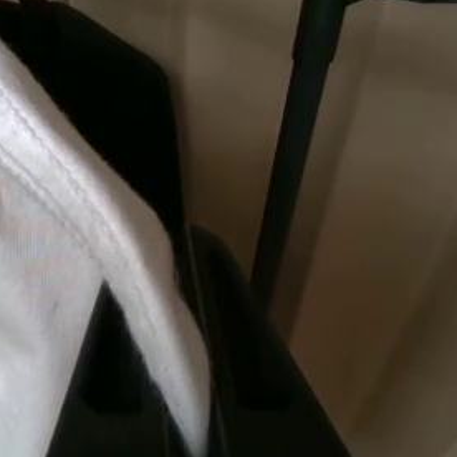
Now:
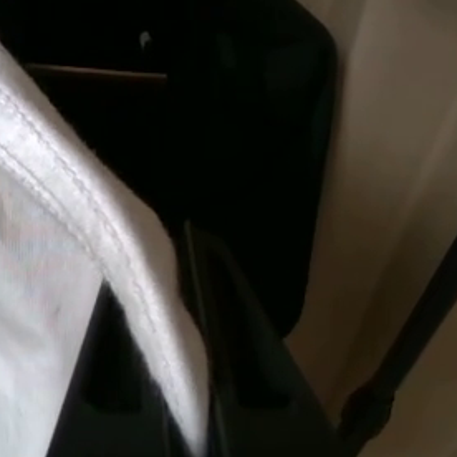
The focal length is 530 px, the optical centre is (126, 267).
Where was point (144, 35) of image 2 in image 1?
out of view
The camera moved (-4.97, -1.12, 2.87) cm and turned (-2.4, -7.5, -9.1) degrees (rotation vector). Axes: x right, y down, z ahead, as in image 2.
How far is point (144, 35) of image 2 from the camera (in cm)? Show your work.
In image 1: out of view, so can't triangulate
Depth by eye ~ 53.2 cm
